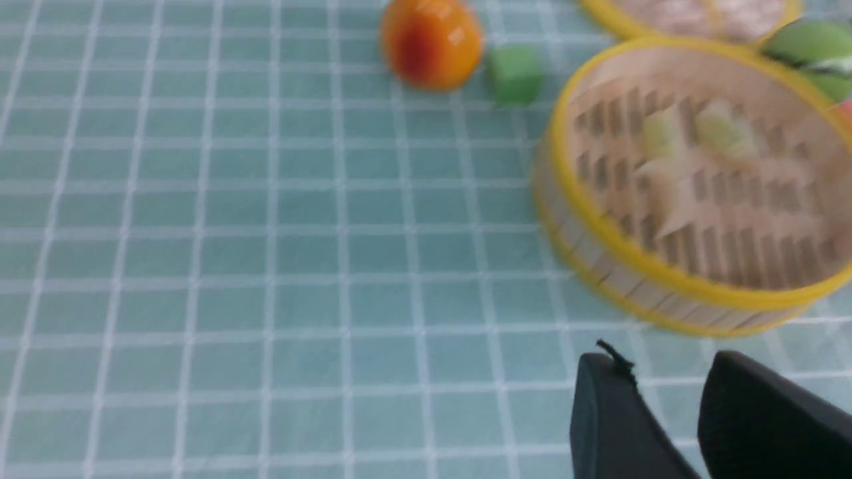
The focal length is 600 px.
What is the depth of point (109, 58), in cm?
48.6
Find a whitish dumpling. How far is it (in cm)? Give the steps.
Position in the image: (726, 135)
Edge pixels: (701, 111), (757, 161)
Size in pixels = sqrt((757 - 701)**2 + (161 - 111)**2) = 75 px
True size ~ 5.4 cm
Depth = focal length * true size / size in pixels = 600 * 5.4 / 75 = 43.2 cm
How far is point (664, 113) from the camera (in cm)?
44.0
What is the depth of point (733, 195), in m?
0.431
